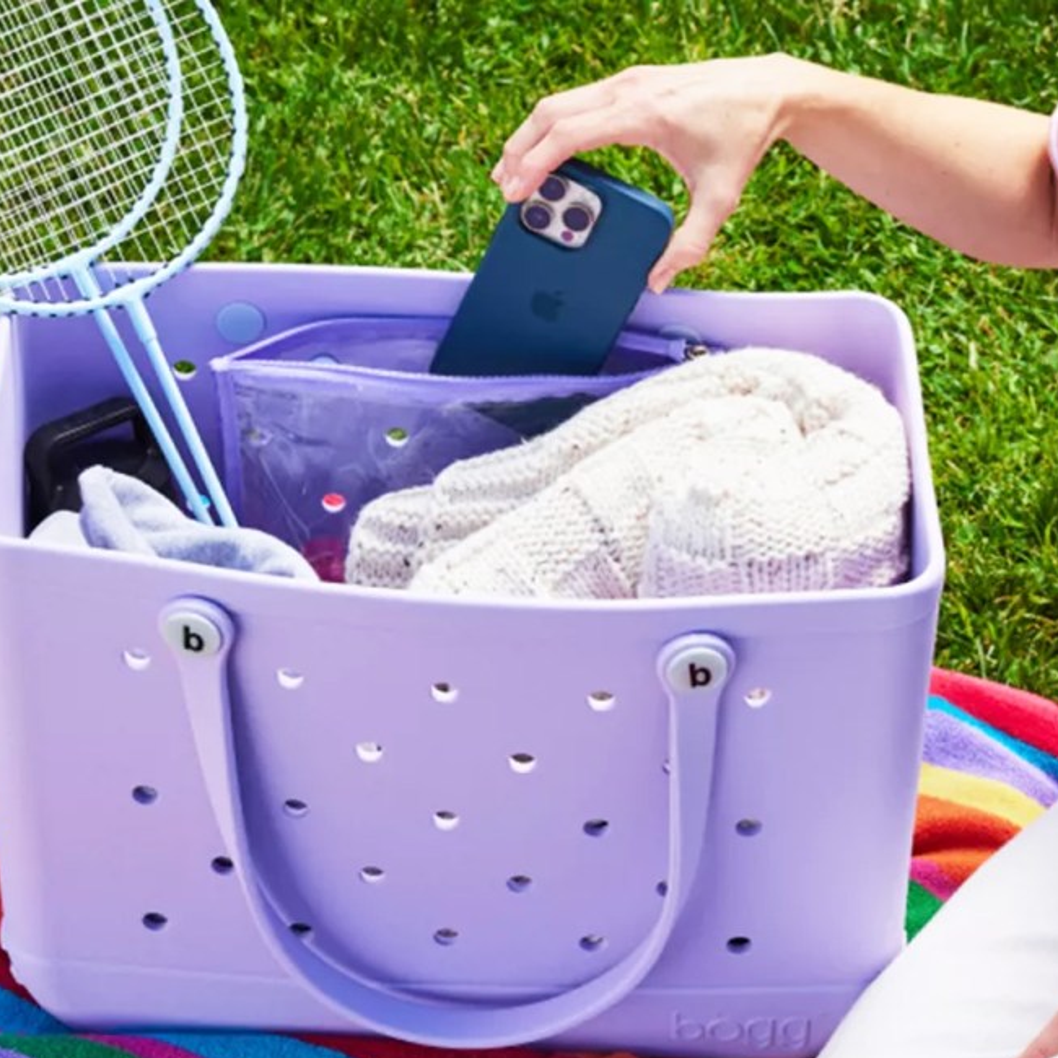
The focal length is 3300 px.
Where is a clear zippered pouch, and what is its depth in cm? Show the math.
Location: (378, 419)
Opposite edges: (227, 453), (705, 350)
Size in pixels = sqrt((705 - 227)**2 + (453 - 350)**2) = 489 px
Real size ~ 26.0 cm
Depth = focal length * real size / size in pixels = 3300 * 26.0 / 489 = 175.5 cm
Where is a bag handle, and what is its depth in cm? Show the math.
Location: (428, 1013)
Opposite edges: (214, 808), (692, 881)
Size in pixels = sqrt((692 - 214)**2 + (881 - 808)**2) = 484 px
Real size ~ 23.1 cm
Depth = focal length * real size / size in pixels = 3300 * 23.1 / 484 = 157.5 cm
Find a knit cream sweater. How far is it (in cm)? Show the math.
Location: (668, 495)
Opposite edges: (350, 544), (902, 456)
Size in pixels = sqrt((902 - 350)**2 + (544 - 456)**2) = 559 px
Real size ~ 27.8 cm
Depth = focal length * real size / size in pixels = 3300 * 27.8 / 559 = 164.1 cm
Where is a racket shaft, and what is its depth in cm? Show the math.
Location: (147, 404)
Opposite edges: (78, 271), (209, 524)
Size in pixels = sqrt((209 - 78)**2 + (524 - 271)**2) = 285 px
Real size ~ 14.7 cm
Depth = focal length * real size / size in pixels = 3300 * 14.7 / 285 = 170.2 cm
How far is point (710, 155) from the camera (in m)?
1.661
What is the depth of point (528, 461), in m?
1.704
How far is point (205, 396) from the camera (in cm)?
178.0
